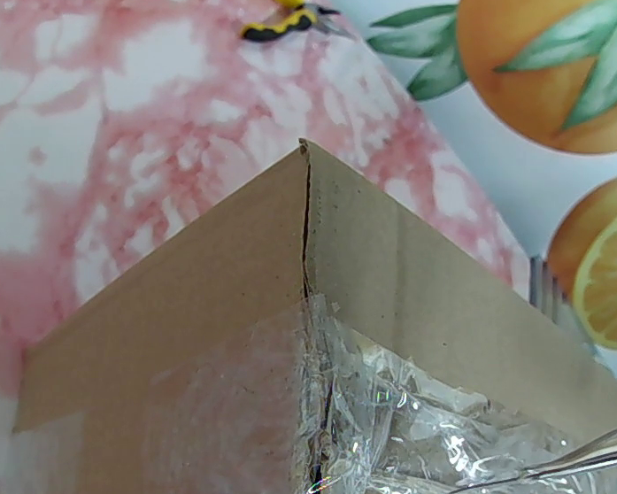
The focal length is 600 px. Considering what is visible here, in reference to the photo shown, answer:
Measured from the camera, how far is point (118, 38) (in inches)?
12.96

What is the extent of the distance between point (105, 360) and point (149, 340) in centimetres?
2.4

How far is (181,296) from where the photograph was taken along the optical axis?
0.442ft

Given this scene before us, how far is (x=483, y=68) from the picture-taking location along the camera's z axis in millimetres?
600

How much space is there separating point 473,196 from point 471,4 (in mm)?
204

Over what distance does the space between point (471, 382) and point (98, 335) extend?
10.4 centimetres

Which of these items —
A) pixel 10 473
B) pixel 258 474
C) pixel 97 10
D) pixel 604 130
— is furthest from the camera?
pixel 604 130

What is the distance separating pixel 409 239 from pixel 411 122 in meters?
0.464

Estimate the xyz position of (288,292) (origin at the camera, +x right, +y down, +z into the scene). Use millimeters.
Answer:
(-4, 8, 107)

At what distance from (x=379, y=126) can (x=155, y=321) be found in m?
0.409

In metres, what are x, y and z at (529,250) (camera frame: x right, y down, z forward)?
(0.281, 0.000, 0.722)

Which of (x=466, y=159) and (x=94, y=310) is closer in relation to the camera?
(x=94, y=310)

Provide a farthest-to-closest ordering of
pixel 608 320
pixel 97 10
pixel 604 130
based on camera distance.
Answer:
pixel 608 320 > pixel 604 130 > pixel 97 10

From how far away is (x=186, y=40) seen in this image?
373mm

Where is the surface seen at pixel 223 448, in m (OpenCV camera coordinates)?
(-0.015, 0.036, 0.103)

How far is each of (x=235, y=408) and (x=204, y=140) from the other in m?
0.264

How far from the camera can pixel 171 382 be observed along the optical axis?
0.125m

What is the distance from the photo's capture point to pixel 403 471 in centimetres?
11.0

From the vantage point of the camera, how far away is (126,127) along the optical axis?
1.005 feet

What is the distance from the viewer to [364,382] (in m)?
0.107

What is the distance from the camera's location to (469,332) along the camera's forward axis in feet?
0.456

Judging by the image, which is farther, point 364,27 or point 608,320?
point 608,320

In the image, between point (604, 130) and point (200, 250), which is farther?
point (604, 130)
